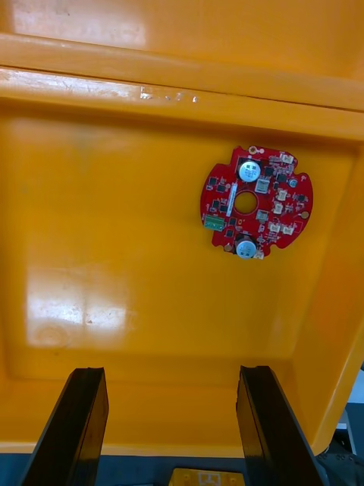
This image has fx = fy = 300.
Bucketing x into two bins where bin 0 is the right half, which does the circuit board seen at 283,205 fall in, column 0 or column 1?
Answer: Column 0.
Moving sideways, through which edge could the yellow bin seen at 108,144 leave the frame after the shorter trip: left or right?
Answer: Left.
